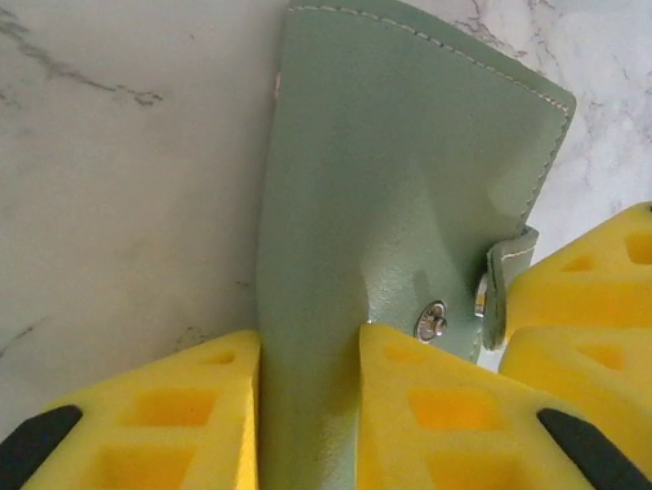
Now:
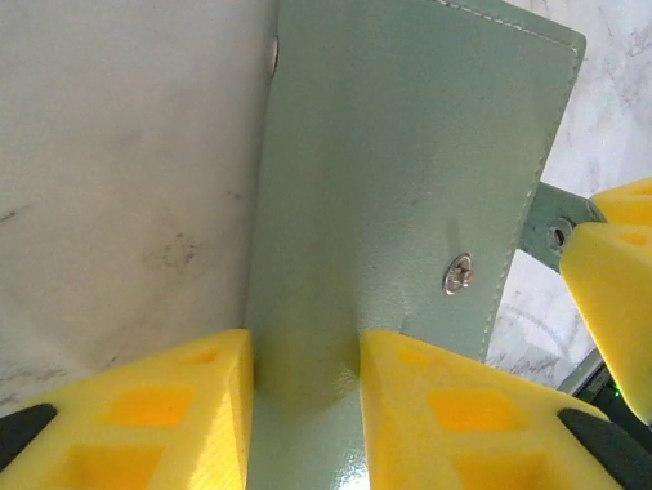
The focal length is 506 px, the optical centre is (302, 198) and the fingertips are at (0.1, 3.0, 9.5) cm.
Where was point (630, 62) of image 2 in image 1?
[650, 100]
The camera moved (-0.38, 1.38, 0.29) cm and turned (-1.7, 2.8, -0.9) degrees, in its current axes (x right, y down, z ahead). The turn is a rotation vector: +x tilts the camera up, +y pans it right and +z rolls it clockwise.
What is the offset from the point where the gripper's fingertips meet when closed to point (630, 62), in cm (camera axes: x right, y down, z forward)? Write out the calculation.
Same point in image 1: (650, 100)
Lens distortion: small
Corrected for the turn = (650, 100) rotated by (1.7, -2.8, 0.9) degrees = (618, 93)
Disparity in y = 93 - 62 = 31 px
Pixels from centre = 93 - 198 = -105 px
Depth = (focal length * move down - pixels from centre * move ahead) / disparity = (506 * 1.38 - (-105) * 0.29) / 31 = (698.28 - (-30.45)) / 31 = 728.73 / 31 = 23.5 cm
Right of the camera ≈ 15.5 cm
Down from the camera ≈ -6.4 cm
From the fingertips = (right, down, depth) - fingertips = (15.5, -6.4, 23.5) - (0.1, 3.0, 9.5) = (15.4, -9.4, 14.0) cm
Between the fingers? no
